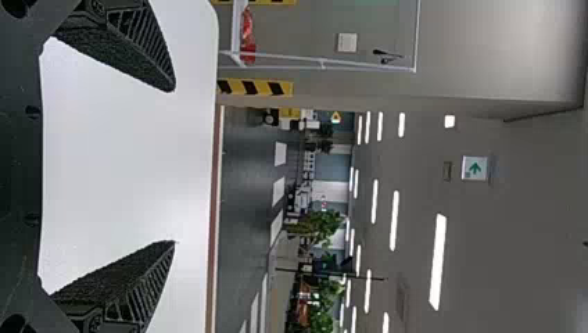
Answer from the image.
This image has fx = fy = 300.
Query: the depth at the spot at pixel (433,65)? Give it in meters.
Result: 2.00 m
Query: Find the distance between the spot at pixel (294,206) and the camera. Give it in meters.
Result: 8.79 m
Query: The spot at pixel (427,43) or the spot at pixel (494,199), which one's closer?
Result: the spot at pixel (427,43)
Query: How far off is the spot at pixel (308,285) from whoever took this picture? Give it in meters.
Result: 10.55 m
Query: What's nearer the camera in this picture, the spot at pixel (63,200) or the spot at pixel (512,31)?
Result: the spot at pixel (63,200)
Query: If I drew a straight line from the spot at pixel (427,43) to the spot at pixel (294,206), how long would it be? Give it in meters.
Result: 7.13 m
